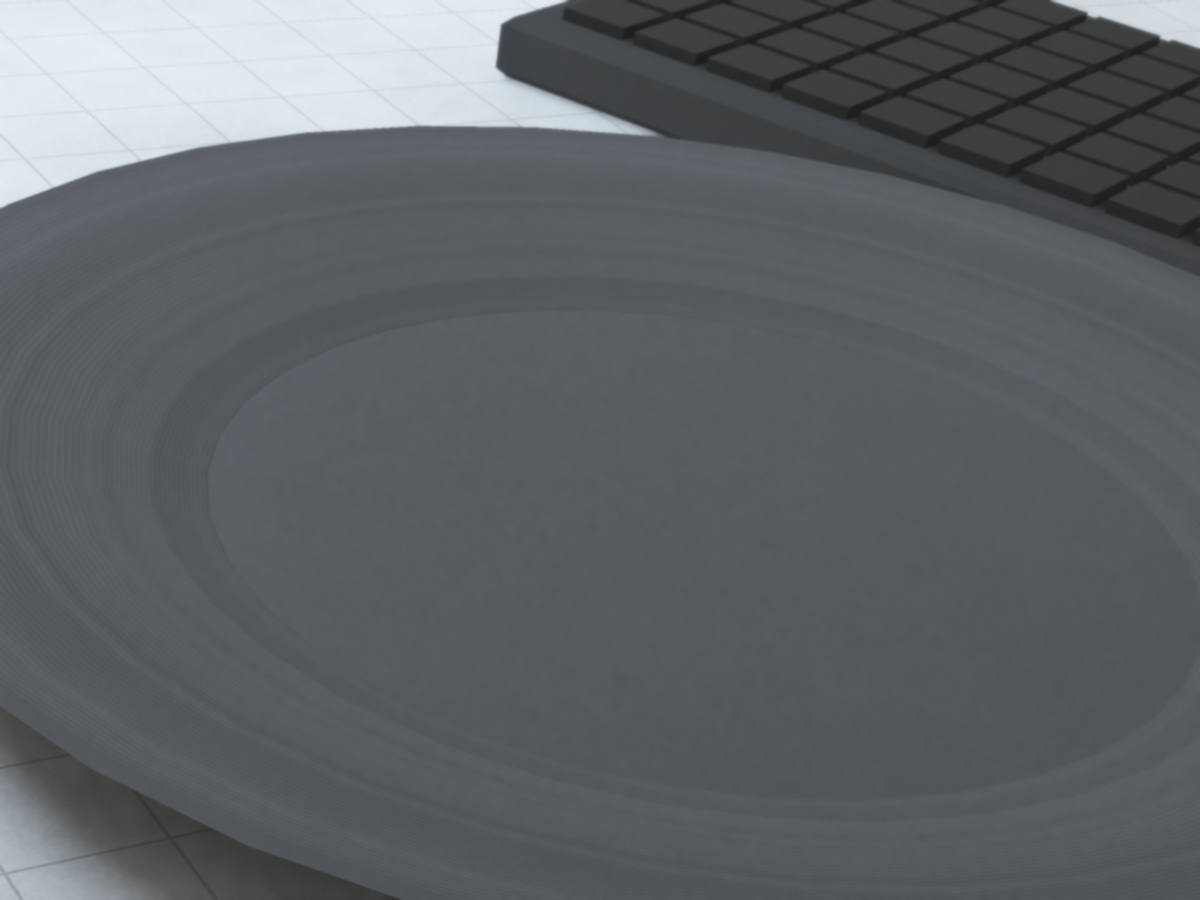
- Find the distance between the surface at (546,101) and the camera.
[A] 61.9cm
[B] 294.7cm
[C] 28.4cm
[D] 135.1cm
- A
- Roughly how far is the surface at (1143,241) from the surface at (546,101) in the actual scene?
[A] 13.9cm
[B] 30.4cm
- A
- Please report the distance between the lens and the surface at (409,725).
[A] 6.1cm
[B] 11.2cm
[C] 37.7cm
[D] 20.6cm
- C
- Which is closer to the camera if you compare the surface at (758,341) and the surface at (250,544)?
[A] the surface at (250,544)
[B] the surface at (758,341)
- A
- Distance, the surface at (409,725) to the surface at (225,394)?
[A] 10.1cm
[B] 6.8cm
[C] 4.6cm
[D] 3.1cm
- A
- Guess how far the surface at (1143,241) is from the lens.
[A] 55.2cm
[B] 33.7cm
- A
